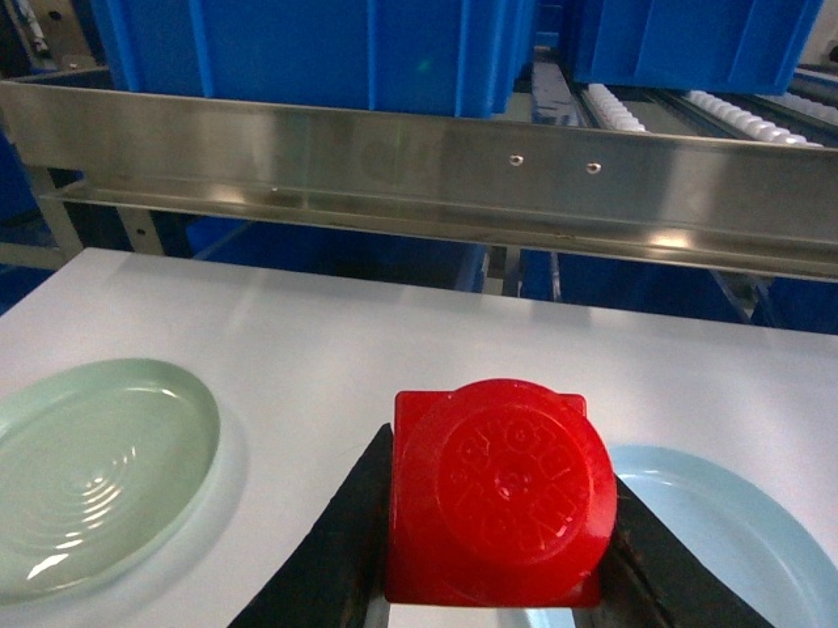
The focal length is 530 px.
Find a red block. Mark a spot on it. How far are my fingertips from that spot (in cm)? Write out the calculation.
Where the fingertips would meet: at (474, 443), depth: about 10.1 cm
Red block: at (504, 493), depth: about 6.8 cm
Ahead = object depth - fingertip depth = 6.8 - 10.1 = -3.3 cm
Right of the fingertips: about 0.1 cm
Down from the fingertips: about -0.1 cm
Total distance = sqrt(ahead^2 + right^2 + down^2) = sqrt((-3.3)^2 + 0.1^2 + (-0.1)^2) = 3.3 cm
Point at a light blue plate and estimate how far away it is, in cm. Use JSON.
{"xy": [740, 533], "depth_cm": 33.0}
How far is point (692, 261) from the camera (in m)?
0.424
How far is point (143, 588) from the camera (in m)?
0.298
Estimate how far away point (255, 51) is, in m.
0.392
